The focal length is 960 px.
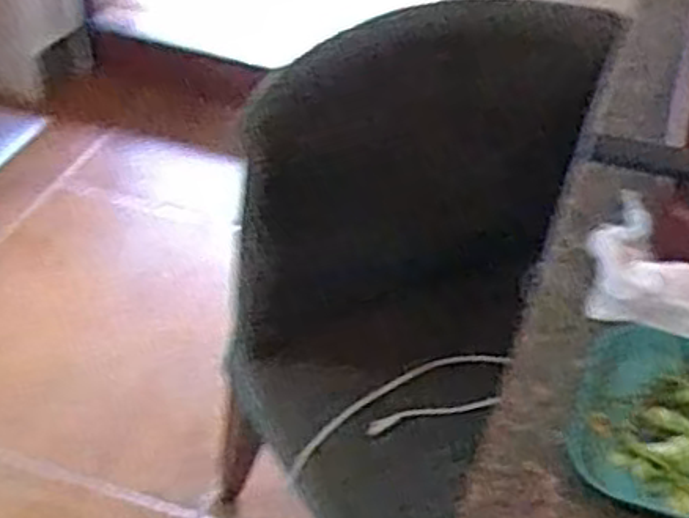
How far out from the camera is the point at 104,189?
70.94 inches

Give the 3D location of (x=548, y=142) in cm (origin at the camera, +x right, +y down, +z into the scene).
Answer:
(22.0, -12.6, 101.7)

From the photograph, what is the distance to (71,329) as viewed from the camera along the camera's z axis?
1.574m

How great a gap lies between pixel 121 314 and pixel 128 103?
54.2 cm

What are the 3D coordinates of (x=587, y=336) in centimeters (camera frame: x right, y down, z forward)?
(16.1, 5.1, 62.2)

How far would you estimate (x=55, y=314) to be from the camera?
1.594 m

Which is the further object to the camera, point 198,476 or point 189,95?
point 189,95

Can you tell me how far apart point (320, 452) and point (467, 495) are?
1.416ft

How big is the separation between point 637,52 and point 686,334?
1.382ft

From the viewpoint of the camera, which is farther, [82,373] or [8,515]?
[82,373]

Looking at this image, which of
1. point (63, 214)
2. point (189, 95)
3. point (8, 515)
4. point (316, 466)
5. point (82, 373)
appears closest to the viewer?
point (316, 466)

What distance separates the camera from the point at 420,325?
1.067 m

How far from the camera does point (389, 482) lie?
0.926 meters

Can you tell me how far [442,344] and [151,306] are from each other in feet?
2.327

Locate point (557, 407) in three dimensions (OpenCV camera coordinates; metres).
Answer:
(0.132, 0.092, 0.582)

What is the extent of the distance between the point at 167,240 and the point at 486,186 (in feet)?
2.694

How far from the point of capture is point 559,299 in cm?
65.4

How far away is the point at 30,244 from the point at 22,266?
0.159 feet

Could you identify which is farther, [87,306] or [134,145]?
[134,145]

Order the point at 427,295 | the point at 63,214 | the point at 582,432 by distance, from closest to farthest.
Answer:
the point at 582,432 → the point at 427,295 → the point at 63,214

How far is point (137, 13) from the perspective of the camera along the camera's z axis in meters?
1.996

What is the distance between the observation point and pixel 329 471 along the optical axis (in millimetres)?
945

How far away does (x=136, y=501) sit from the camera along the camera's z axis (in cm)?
135.1
